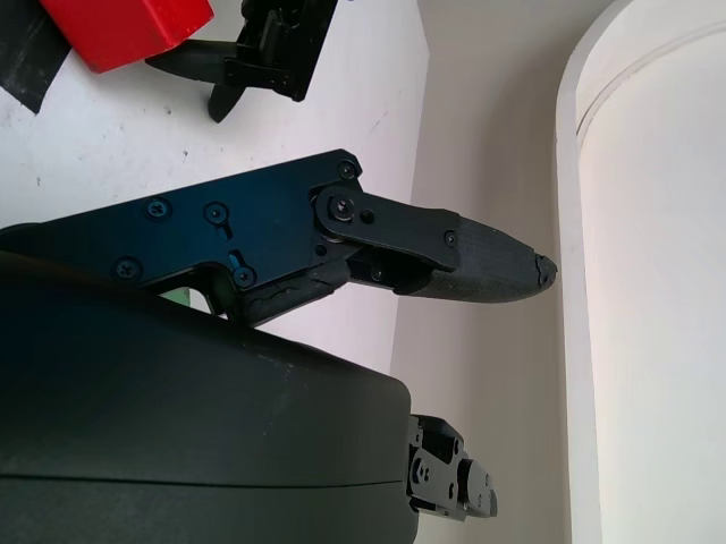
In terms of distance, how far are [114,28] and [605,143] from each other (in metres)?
0.913

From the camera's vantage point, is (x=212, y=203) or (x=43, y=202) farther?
(x=43, y=202)

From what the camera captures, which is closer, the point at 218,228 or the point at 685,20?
the point at 218,228

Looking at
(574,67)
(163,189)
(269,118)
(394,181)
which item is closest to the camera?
(163,189)

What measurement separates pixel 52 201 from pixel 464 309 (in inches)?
23.81

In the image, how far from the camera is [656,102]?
2.900 ft

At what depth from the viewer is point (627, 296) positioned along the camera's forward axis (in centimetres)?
74.3

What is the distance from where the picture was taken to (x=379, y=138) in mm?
633

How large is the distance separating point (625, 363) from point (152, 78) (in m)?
0.738

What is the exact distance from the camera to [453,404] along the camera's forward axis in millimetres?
677

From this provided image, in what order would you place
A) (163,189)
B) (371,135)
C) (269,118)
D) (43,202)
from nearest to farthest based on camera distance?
(43,202) → (163,189) → (269,118) → (371,135)

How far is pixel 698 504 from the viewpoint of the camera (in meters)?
0.607

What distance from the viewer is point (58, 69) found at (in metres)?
0.201

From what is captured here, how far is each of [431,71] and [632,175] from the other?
1.433 ft

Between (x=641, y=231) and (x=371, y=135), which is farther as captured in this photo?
(x=641, y=231)

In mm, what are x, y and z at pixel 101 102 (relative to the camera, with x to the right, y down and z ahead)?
(-136, -86, 222)

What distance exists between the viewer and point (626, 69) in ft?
3.029

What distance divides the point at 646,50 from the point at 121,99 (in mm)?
1042

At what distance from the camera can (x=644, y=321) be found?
2.357ft

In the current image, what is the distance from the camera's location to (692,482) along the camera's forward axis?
0.618m

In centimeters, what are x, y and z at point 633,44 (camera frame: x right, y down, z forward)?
(53.0, -46.4, 89.5)

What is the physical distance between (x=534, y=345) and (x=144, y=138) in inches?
24.08

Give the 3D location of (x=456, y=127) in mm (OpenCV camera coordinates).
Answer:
(163, -283, 863)
